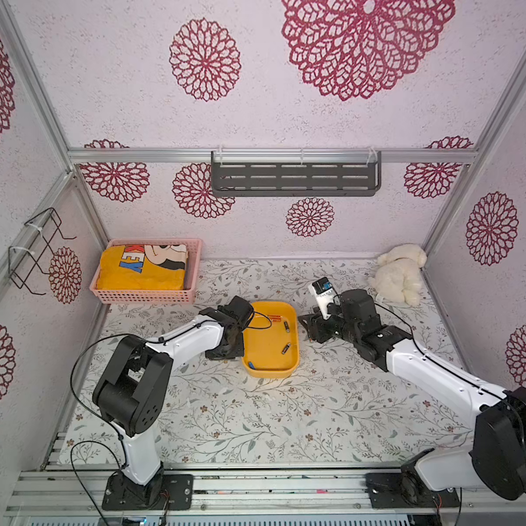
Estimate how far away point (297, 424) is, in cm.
85.6
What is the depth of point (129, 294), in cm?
106.5
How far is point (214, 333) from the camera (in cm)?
65.0
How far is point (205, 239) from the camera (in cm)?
120.8
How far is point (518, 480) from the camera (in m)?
0.419
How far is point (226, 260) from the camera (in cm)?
125.2
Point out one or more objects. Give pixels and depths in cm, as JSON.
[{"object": "pink plastic basket", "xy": [129, 270], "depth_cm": 109.2}, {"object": "white plush toy", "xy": [398, 276], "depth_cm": 105.3}, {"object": "yellow folded cartoon shirt", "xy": [163, 266], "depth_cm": 112.1}]
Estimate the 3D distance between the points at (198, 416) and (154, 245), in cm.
64.1
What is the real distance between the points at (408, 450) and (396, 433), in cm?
4.3
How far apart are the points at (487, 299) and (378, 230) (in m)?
0.413
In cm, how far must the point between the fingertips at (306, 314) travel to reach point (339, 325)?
14.5
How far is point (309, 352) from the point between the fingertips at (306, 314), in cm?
18.7
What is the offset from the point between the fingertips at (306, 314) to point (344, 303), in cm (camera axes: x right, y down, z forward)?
5.0, -3.5, -18.9
